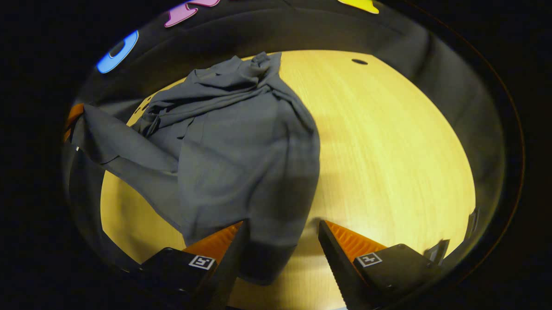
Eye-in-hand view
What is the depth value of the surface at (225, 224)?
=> About 14.4 centimeters.
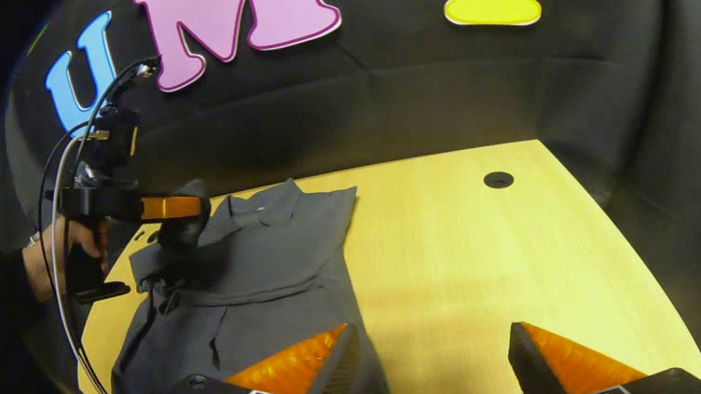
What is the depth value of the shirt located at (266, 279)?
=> About 42.2 centimeters.
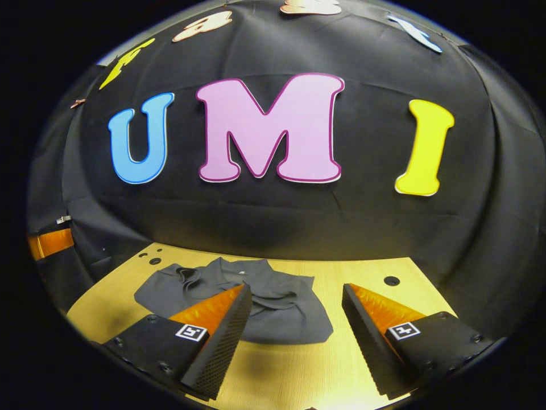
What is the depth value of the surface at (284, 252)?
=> About 57.8 centimeters.
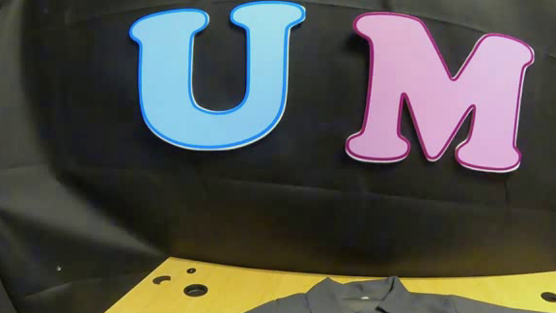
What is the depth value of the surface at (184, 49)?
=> About 50.6 centimeters.
